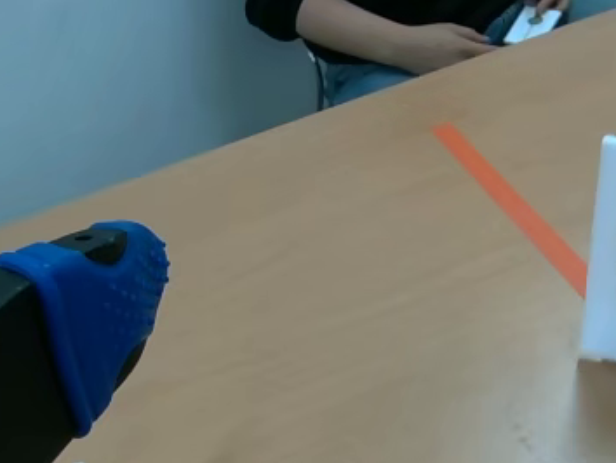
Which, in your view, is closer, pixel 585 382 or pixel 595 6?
pixel 585 382

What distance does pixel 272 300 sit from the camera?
1.637 feet

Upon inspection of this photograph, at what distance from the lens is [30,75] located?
0.93m

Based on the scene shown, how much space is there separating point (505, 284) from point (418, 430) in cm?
12.4

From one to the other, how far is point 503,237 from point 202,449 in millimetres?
252

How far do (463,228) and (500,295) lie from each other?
2.81 inches

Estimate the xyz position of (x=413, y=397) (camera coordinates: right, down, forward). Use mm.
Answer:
(64, 100, 411)

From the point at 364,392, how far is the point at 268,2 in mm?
683

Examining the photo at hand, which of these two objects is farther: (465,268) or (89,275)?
(465,268)

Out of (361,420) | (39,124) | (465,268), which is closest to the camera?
(361,420)

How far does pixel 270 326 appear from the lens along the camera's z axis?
1.578 ft

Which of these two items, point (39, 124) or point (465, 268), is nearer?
point (465, 268)

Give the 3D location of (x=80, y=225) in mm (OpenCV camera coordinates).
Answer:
(-197, -6, 617)

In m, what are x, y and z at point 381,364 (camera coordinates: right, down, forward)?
(0.048, 0.085, 0.435)

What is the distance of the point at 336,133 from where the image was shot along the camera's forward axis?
640 millimetres

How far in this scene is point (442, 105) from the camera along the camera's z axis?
2.087 ft

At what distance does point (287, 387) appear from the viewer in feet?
1.44

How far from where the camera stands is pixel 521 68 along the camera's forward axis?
65.3 centimetres

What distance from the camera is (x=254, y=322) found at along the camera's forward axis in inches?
19.18

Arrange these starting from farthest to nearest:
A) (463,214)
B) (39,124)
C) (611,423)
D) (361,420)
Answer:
(39,124) → (463,214) → (361,420) → (611,423)

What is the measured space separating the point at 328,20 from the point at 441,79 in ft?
1.08

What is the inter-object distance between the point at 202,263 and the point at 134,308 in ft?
1.44

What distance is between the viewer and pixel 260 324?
485 millimetres
